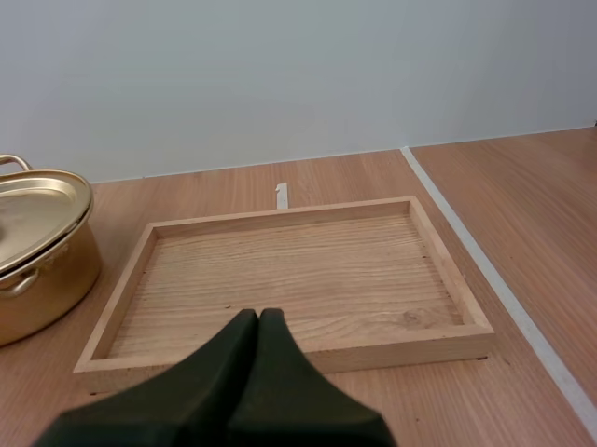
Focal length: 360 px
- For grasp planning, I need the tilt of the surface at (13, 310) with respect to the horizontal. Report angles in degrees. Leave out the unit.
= 72
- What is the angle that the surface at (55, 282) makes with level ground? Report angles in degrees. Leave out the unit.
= 75
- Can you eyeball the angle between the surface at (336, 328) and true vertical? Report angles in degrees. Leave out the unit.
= 90
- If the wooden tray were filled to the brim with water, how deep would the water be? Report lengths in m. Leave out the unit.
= 0.016
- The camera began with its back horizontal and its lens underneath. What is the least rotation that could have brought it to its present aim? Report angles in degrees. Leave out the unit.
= 54
